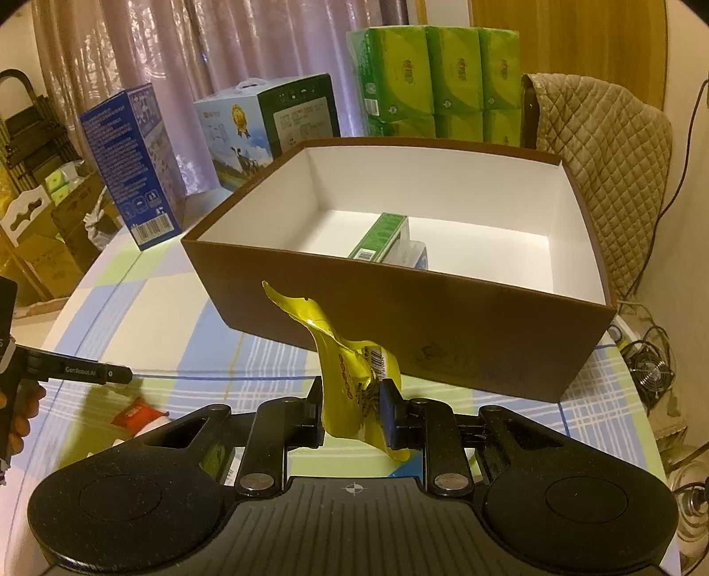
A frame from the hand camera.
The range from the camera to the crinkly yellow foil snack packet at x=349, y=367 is 12.4 centimetres.
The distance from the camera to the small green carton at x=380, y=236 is 32.5 centimetres.
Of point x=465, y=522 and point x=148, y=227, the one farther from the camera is point x=148, y=227.
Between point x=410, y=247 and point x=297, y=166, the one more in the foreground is point x=410, y=247.
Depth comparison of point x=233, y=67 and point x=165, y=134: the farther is point x=233, y=67.
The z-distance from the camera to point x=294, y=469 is 23.3 centimetres.
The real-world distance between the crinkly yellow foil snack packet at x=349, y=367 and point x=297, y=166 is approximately 36.3 centimetres.
